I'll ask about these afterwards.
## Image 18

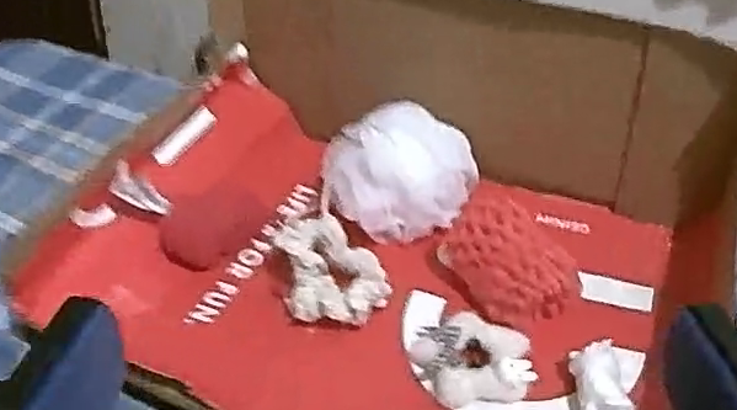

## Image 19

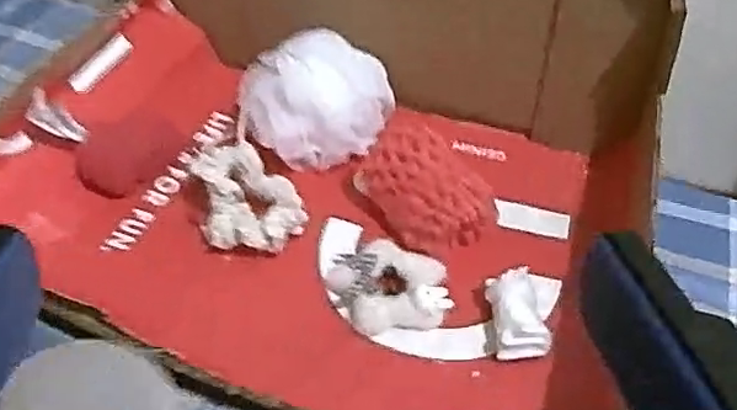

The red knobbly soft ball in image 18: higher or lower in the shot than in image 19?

lower

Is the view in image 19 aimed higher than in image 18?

no

